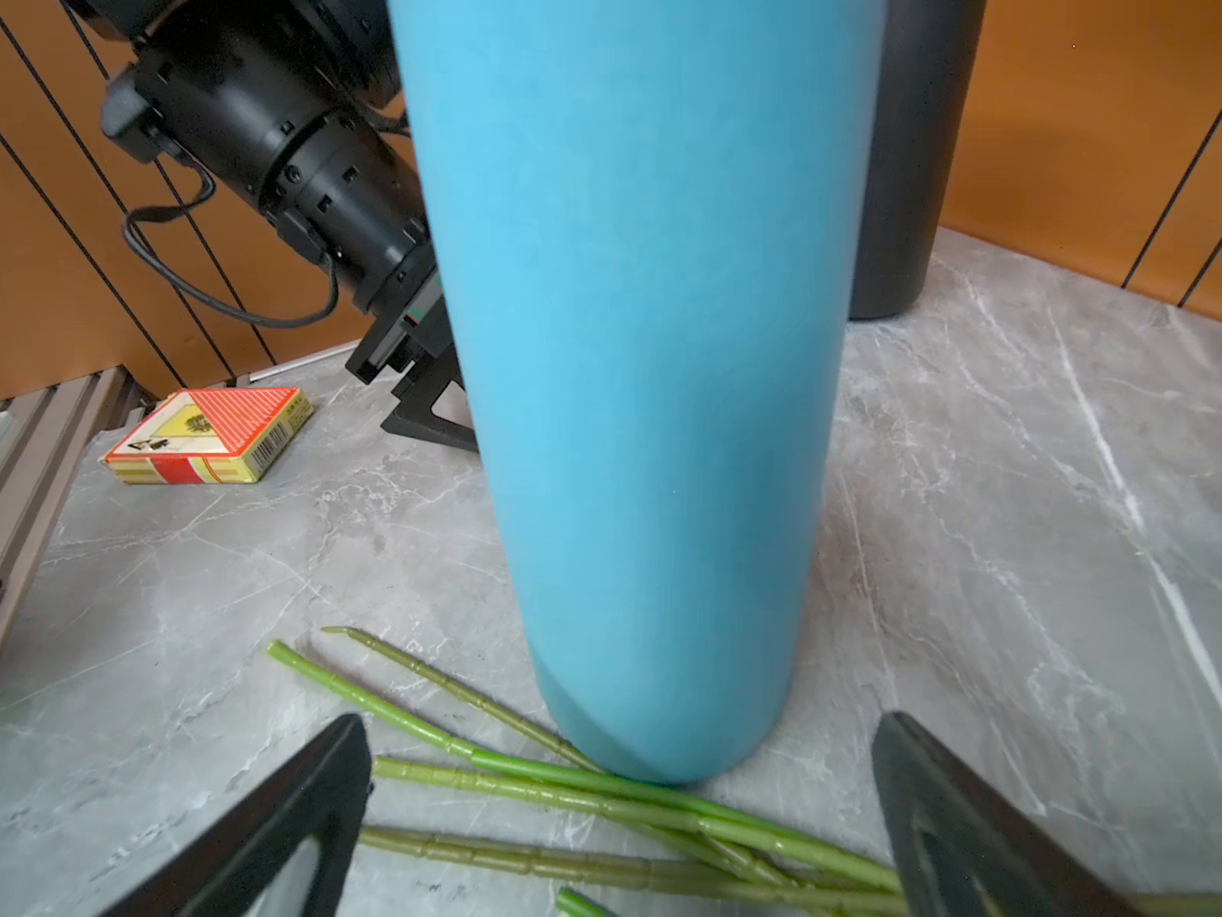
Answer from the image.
Operator: For the blue vase located at [642, 396] and the card box located at [211, 437], which is farther from the camera?
Robot: card box
Operator: Please tell me how long the card box located at [211, 437] is. Give it in centimeters. Round it. Digits only.
Robot: 10
